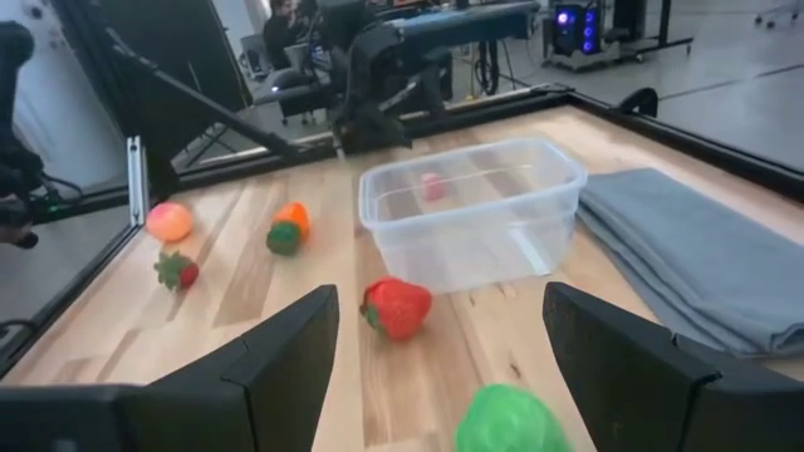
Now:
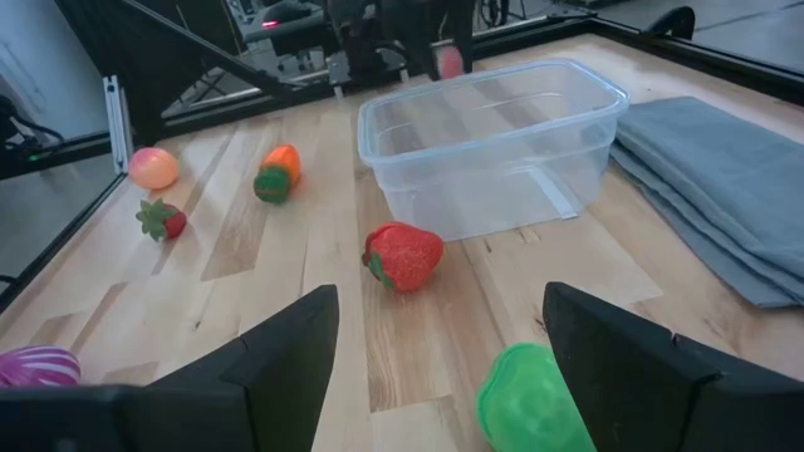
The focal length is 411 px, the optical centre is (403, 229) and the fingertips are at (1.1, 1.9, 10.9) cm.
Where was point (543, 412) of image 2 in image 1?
[508, 440]
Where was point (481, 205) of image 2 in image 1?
[467, 262]
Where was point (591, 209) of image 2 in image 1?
[563, 267]
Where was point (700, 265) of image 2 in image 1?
[653, 318]
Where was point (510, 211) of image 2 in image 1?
[492, 268]
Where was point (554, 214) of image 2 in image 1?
[531, 271]
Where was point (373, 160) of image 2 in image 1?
[372, 223]
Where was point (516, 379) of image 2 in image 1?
[488, 413]
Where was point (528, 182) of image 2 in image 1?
[509, 243]
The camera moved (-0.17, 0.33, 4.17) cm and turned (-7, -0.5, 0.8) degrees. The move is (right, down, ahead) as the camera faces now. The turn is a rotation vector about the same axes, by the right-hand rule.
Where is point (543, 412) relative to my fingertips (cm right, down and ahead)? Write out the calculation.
Same point in image 1: (508, 440)
Lens distortion: small
Without the rotation = (508, 440) rotated by (7, 0.5, -0.8) degrees = (509, 379)
Shift in x = 509 - 543 = -34 px
Pixels from centre = 509 - 403 = 106 px
Depth = (focal length · move right - pixels from centre · move ahead) / shift = (411 · (-0.17) - 106 · 4.17) / (-34) = (-69.87 - 442.02) / (-34) = -511.89 / (-34) = 15.1 cm
Right of the camera = (x - centre x) · depth / focal length = (543 - 403) · 15.1 / 411 = 5.1 cm
Down from the camera = (y - centre y) · depth / focal length = (412 - 229) · 15.1 / 411 = 6.7 cm
Offset = (right, down, depth) - fingertips = (5.1, 6.7, 15.1) - (1.1, 1.9, 10.9) = (4.0, 4.8, 4.2) cm
Would closing now pinch that exact spot? no
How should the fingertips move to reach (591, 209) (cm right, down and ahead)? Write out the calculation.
Same point in image 1: (563, 267)
Lens distortion: small
Without the rotation = (563, 267) rotated by (7, 0.5, -0.8) degrees = (567, 214)
Shift in x = 567 - 591 = -24 px
Pixels from centre = 567 - 403 = 164 px
Depth = (focal length · move right - pixels from centre · move ahead) / shift = (411 · (-0.17) - 164 · 4.17) / (-24) = (-69.87 - 683.88) / (-24) = -753.75 / (-24) = 31.4 cm
Right of the camera = (x - centre x) · depth / focal length = (591 - 403) · 31.4 / 411 = 14.4 cm
Down from the camera = (y - centre y) · depth / focal length = (209 - 229) · 31.4 / 411 = -1.5 cm
Offset = (right, down, depth) - fingertips = (14.4, -1.5, 31.4) - (1.1, 1.9, 10.9) = (13.3, -3.4, 20.5) cm
Would closing now pinch that exact spot? no
